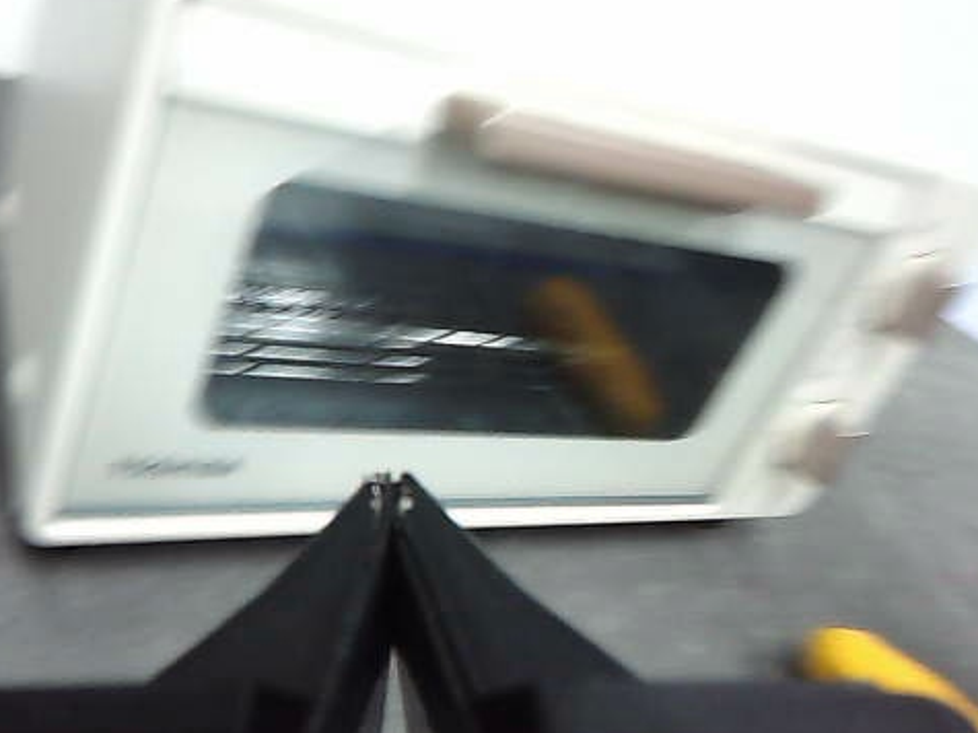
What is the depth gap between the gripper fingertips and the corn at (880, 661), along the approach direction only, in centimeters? Looking down the gripper's axis, the fingertips are behind the corn at (880, 661) by 20.4 centimeters.
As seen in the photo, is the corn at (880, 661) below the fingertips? Yes.
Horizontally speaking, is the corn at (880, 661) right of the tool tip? yes
